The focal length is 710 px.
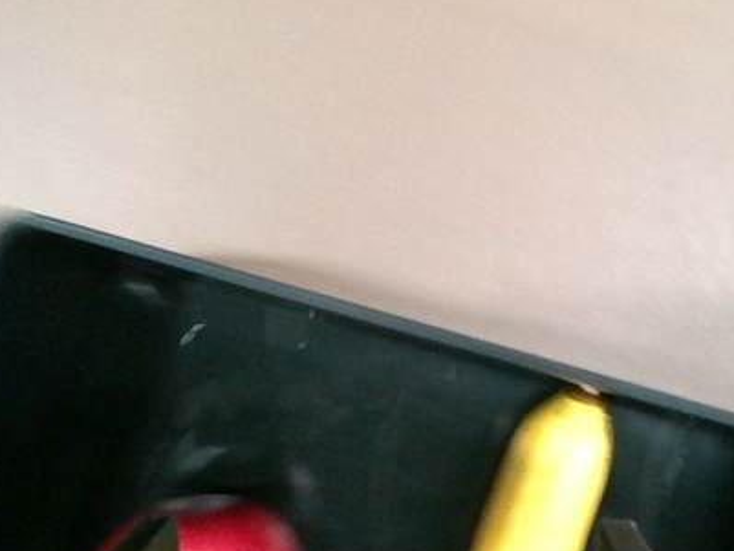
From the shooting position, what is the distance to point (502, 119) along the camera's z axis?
11.91 inches

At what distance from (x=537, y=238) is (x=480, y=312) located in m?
0.04

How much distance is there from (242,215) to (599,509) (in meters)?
0.20

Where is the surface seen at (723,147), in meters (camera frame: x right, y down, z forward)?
(0.158, -0.057, 0.301)

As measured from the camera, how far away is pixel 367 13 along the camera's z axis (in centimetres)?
30.2

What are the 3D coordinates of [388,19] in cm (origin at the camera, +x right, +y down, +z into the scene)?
(1.0, -10.8, 30.2)

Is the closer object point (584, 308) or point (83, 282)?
point (83, 282)

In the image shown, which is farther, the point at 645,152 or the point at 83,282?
the point at 645,152

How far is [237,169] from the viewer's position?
12.01 inches

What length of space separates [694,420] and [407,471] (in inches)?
5.14

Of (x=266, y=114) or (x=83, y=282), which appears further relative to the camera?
(x=266, y=114)

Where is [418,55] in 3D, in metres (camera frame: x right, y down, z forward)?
(0.022, -0.093, 0.302)

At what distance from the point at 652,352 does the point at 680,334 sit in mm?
15

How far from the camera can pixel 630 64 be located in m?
0.30

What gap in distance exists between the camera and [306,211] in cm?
30.5

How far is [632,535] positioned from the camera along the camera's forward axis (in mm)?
136

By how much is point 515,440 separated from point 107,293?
17.5cm

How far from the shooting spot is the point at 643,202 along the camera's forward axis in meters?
0.30

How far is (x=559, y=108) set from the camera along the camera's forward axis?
302 millimetres

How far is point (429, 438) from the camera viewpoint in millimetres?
306

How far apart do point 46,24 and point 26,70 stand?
21 millimetres
